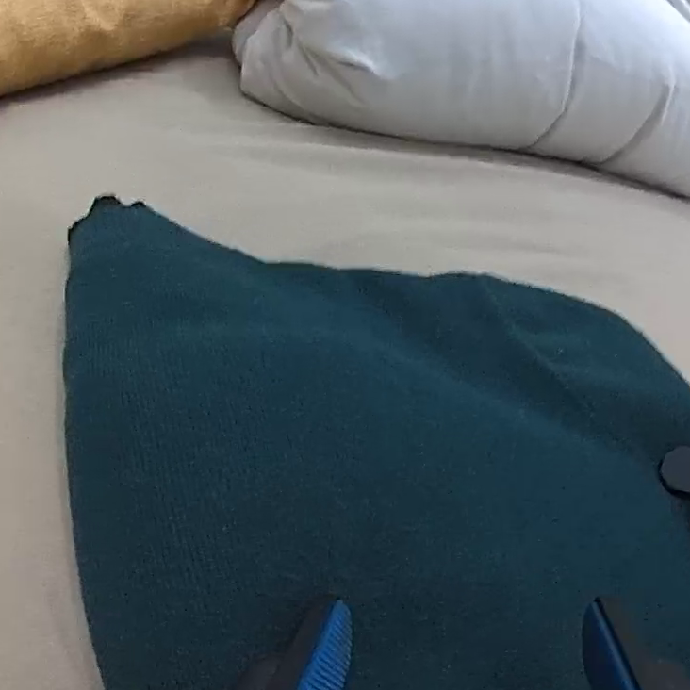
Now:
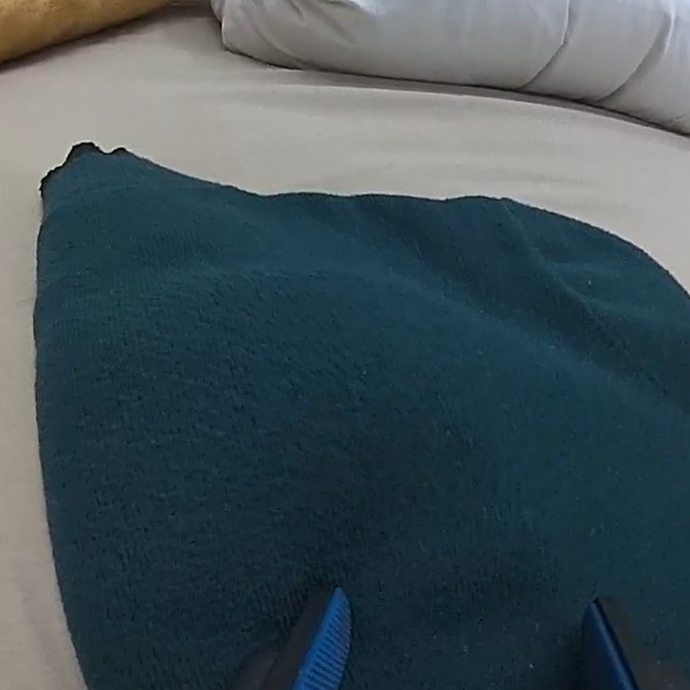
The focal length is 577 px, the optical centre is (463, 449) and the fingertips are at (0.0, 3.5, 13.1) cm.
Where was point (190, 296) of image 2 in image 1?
[202, 353]
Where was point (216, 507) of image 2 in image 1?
[223, 533]
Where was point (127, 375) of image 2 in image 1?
[150, 425]
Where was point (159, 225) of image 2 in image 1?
[174, 285]
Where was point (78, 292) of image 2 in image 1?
[101, 342]
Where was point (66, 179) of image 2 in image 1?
[89, 231]
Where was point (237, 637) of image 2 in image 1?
[239, 648]
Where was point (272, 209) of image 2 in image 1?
[275, 277]
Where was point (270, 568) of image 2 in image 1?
[271, 586]
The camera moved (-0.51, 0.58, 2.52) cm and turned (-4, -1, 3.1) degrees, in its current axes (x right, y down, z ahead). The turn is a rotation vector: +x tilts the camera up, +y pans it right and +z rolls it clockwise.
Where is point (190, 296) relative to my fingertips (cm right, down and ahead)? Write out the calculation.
Match in image 1: (202, 353)
Lens distortion: too large to triangulate
Estimated depth: about 14.9 cm
Right of the camera: about -7.9 cm
Down from the camera: about -4.4 cm
Offset = (right, down, depth) - fingertips = (-7.9, -4.4, 14.9) - (0.0, 3.5, 13.1) = (-7.9, -7.9, 1.8) cm
If I closed now, would that point be between the fingertips? no
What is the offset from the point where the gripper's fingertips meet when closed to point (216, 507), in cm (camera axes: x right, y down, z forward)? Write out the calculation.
Match in image 1: (223, 533)
Lens distortion: too large to triangulate
Estimated depth: about 12.5 cm
Right of the camera: about -5.7 cm
Down from the camera: about 1.3 cm
Offset = (right, down, depth) - fingertips = (-5.7, 1.3, 12.5) - (0.0, 3.5, 13.1) = (-5.7, -2.2, -0.6) cm
If I closed now, would that point be between the fingertips? no
